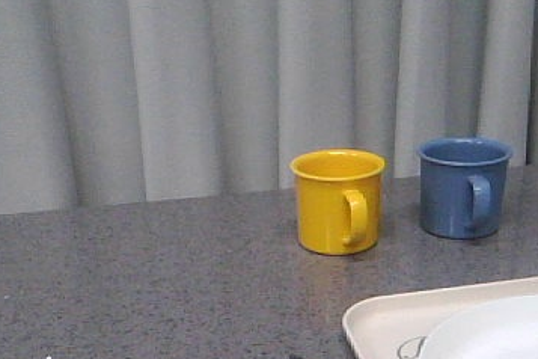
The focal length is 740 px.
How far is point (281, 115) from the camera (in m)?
0.725
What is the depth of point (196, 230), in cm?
65.6
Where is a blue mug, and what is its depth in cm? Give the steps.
Position in the image: (460, 169)
Edge pixels: (421, 187), (504, 187)
Size in the image = 504 - 421 = 83 px
Real size ≈ 6.6 cm
Depth = focal length * real size / size in the image = 740 * 6.6 / 83 = 58.8 cm
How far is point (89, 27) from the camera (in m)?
0.680
